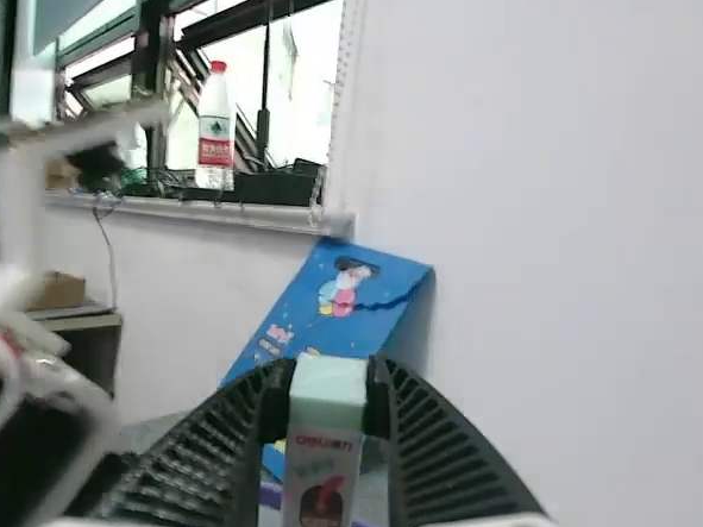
A straight line from the mint-topped eraser at (322, 465) to the spot at pixel (307, 63) would be 991 mm long.
Seen from the camera, the mint-topped eraser at (322, 465) lies at a depth of 122 mm.
The z-distance from the camera to the spot at pixel (123, 41) is 1629 mm.
Between the spot at pixel (163, 193) and the spot at pixel (395, 51), the one more in the foreground is the spot at pixel (395, 51).
Comparing the spot at pixel (307, 63) and the spot at pixel (405, 69), the smaller distance from the camera belongs to the spot at pixel (405, 69).
Between the spot at pixel (622, 446) and the spot at pixel (397, 244), the nearer to the camera turns out to be the spot at pixel (622, 446).
The estimated distance from the spot at pixel (163, 193) to the spot at pixel (395, 51) is 611 mm.
